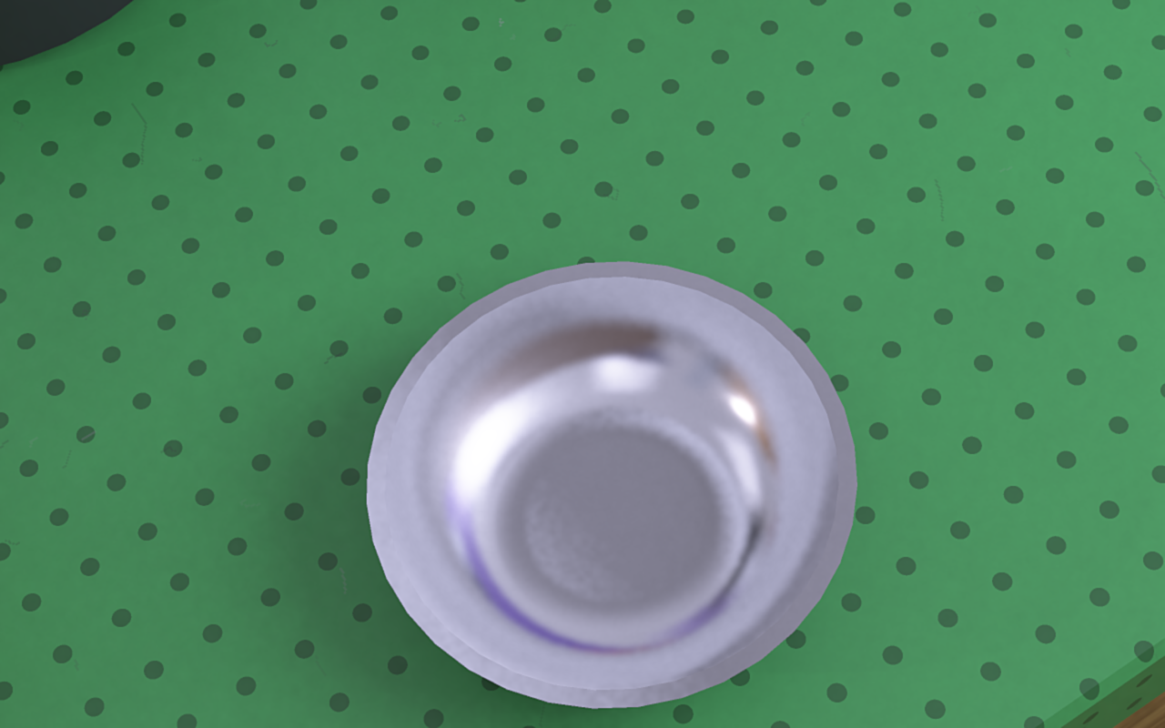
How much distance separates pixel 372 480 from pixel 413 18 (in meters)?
0.11

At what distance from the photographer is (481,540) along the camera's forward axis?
0.41 metres

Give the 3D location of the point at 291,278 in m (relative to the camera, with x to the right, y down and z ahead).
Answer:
(-0.053, -0.015, 0.439)

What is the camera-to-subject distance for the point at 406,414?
402mm

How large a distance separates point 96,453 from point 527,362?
78 millimetres

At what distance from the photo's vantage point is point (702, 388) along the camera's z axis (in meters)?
0.41

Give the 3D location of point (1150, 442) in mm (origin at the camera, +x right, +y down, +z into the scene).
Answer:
(98, 14, 414)

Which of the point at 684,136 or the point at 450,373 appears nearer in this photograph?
the point at 450,373

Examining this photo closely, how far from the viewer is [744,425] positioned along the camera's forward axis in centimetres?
41.2

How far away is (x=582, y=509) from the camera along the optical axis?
16.14 inches

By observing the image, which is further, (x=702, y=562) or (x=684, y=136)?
(x=684, y=136)

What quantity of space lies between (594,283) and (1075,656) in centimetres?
10.1

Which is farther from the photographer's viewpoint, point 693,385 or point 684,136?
point 684,136

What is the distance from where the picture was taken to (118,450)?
1.393ft

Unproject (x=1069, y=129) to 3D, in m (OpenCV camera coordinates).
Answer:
(0.090, -0.043, 0.444)

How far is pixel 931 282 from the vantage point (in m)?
0.43

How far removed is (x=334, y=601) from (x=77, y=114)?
0.374ft

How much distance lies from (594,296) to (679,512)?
40mm

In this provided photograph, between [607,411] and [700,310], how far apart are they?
0.03 m

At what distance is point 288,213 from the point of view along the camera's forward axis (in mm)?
445

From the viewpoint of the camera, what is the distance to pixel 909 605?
40.3cm
